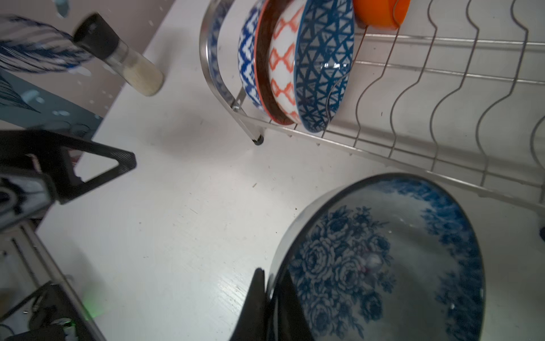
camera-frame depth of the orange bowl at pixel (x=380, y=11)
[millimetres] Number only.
179
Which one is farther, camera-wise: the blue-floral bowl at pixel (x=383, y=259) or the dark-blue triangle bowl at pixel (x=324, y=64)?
dark-blue triangle bowl
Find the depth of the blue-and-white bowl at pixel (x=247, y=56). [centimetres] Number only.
15.2
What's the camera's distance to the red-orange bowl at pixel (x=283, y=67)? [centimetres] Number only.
14.2
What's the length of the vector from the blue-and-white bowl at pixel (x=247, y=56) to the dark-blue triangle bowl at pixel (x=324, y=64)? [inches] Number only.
3.9
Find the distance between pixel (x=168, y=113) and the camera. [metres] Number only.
0.380
